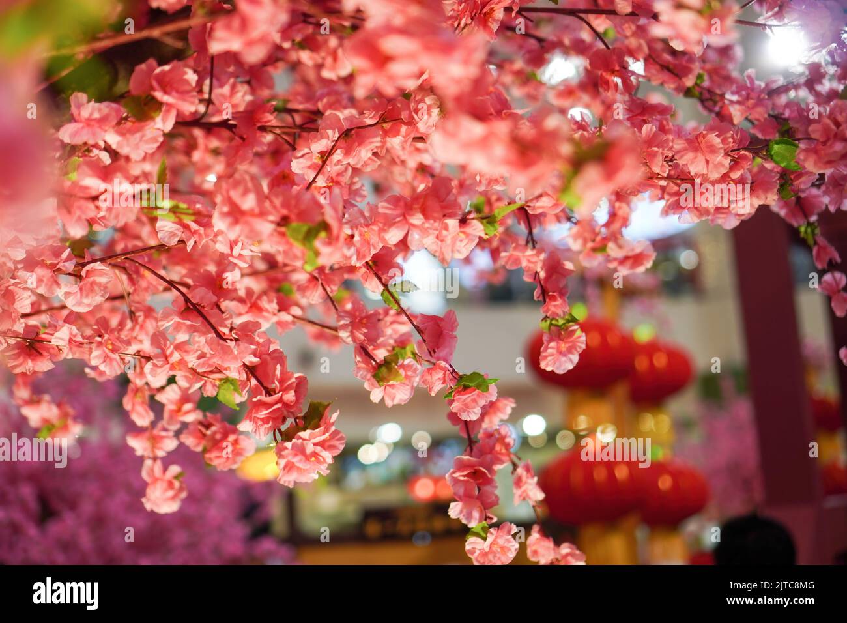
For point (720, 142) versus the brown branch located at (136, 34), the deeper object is point (720, 142).
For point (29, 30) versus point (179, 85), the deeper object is point (179, 85).
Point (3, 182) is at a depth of 623mm.
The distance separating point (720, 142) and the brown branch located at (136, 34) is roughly 495mm.
